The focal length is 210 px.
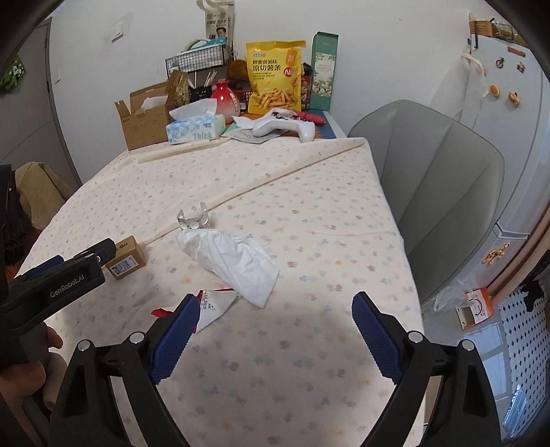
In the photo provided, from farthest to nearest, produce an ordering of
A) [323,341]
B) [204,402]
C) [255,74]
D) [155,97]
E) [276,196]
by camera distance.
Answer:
[255,74]
[155,97]
[276,196]
[323,341]
[204,402]

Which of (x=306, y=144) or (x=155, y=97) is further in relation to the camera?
(x=155, y=97)

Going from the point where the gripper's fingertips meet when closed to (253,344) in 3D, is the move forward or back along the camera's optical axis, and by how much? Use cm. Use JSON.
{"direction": "forward", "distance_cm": 3.6}

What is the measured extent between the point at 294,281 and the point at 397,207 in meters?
0.473

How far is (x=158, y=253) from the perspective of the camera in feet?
0.762

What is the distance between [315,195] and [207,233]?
0.184m

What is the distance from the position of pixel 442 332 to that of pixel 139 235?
4.311 feet

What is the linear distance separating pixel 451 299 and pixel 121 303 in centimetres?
112.5

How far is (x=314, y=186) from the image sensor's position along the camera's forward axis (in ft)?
1.081

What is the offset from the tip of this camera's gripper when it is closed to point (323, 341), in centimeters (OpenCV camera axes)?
(4.2, 5.6, 3.7)

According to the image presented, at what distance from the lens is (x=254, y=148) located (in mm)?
430

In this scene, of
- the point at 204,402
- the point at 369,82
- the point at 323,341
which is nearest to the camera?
the point at 204,402

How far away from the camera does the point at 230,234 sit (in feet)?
0.837

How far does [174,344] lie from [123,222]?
11.20 inches

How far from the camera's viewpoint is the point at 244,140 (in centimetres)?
45.7

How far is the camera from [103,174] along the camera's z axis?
0.384 m

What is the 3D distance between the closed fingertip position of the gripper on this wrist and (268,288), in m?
0.065

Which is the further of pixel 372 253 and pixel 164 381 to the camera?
pixel 372 253

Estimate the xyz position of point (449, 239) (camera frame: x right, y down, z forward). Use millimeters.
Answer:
(387, 7, 349)

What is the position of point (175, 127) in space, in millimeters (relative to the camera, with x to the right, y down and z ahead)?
(-250, -272, 438)

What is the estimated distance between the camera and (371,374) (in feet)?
0.459

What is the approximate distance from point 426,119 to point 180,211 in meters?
0.623

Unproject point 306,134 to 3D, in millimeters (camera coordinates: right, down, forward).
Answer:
(70, -229, 433)

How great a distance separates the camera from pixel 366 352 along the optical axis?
156 mm

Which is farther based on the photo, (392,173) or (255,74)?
(255,74)

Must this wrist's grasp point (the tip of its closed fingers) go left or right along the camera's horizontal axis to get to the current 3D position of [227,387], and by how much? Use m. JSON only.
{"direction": "left", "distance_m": 0.040}

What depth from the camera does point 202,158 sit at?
40.5 cm
